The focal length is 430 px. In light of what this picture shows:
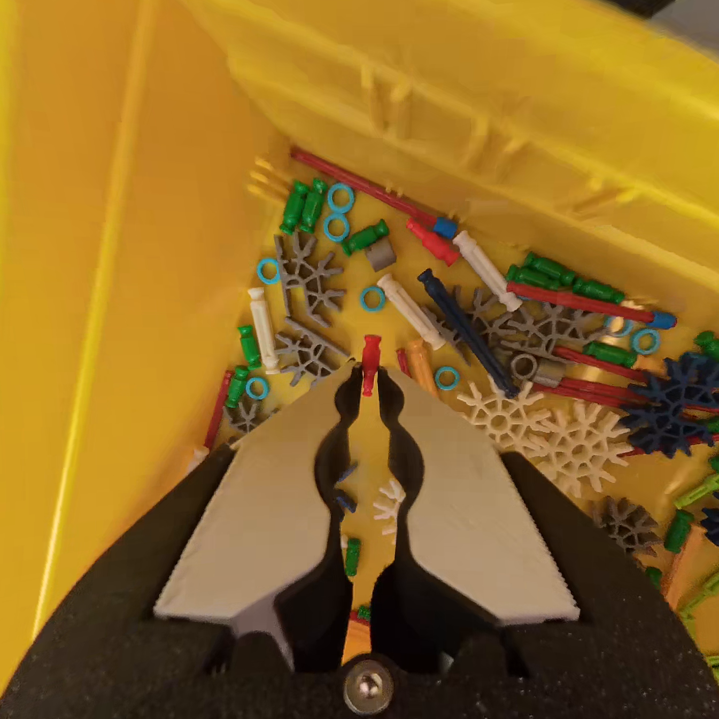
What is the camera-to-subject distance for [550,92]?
0.226 feet

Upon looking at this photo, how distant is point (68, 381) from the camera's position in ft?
0.34

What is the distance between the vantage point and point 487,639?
55 mm

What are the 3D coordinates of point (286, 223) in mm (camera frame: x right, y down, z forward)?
(-25, -46, 162)

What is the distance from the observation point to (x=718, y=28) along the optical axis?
0.461 ft

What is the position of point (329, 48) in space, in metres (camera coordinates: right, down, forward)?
(-0.005, -0.054, 0.085)

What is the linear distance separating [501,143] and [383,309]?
8.4cm

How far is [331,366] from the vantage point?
173 millimetres

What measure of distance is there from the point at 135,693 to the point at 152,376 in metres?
0.10

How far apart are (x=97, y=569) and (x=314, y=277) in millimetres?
117

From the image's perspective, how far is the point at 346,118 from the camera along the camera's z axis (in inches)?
4.41

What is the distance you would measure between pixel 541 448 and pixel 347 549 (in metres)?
0.09

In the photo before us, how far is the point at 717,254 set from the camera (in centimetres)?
9.3

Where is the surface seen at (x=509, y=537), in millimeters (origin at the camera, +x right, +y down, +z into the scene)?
(27, 32, 72)

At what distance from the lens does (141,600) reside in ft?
0.20

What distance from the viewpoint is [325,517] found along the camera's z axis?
0.08 metres
